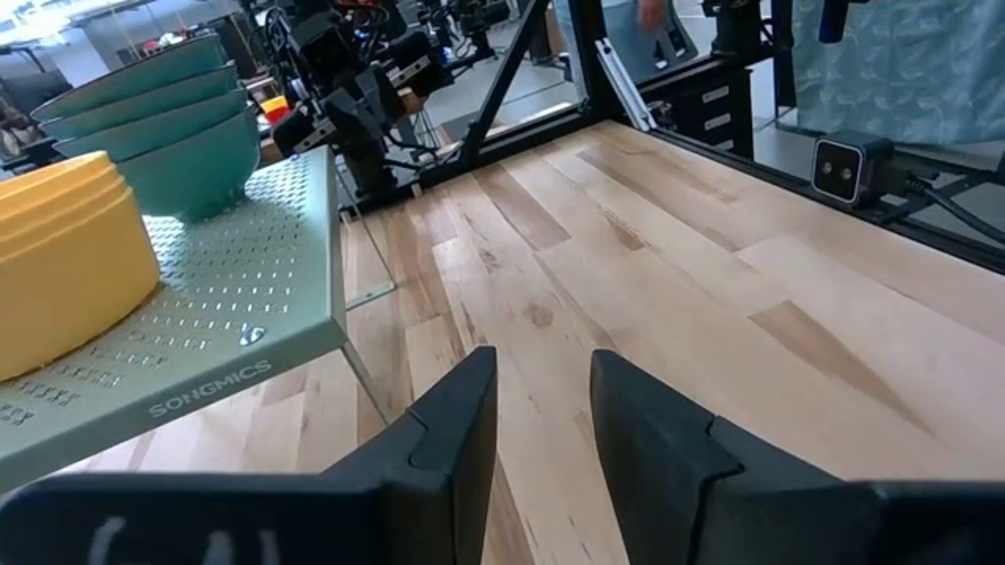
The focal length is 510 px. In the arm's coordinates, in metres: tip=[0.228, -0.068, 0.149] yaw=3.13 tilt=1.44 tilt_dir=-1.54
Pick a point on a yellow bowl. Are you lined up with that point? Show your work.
Yellow bowl: pixel (79, 280)
Where the gripper would land if lowered vertically: below the image
Gap right in the image: about -0.192 m
Gap up in the image: about 0.102 m
Image right, in the arm's axes = (cos(yaw), sin(yaw)) = (cos(3.13), sin(3.13)) = (-1.000, 0.012)
Image up, in the arm's axes = (-sin(yaw), cos(yaw)) = (-0.012, -1.000)
Move = gap right * image right + gap up * image up = -0.192 * (-1.000, 0.012) + 0.102 * (-0.012, -1.000) = (0.191, -0.104) m
Target = tip + move = (0.228, -0.068) + (0.191, -0.104) = (0.419, -0.172) m
Length of the move = sqrt(0.191^2 + (-0.104)^2) = 0.217 m
Lined up (within 0.02 m)? 0.217 >= 0.02, so no
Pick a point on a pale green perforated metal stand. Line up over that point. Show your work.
Pale green perforated metal stand: pixel (242, 314)
Where the gripper would land if lowered vertically: below the image
Gap right in the image: about -0.118 m
Gap up in the image: about 0.082 m
Image right, in the arm's axes = (cos(yaw), sin(yaw)) = (cos(3.13), sin(3.13)) = (-1.000, 0.012)
Image up, in the arm's axes = (-sin(yaw), cos(yaw)) = (-0.012, -1.000)
Move = gap right * image right + gap up * image up = -0.118 * (-1.000, 0.012) + 0.082 * (-0.012, -1.000) = (0.117, -0.083) m
Target = tip + move = (0.228, -0.068) + (0.117, -0.083) = (0.345, -0.151) m
Length of the move = sqrt(0.117^2 + (-0.083)^2) = 0.143 m
Lined up already (within 0.02 m)? 0.143 >= 0.02, so no
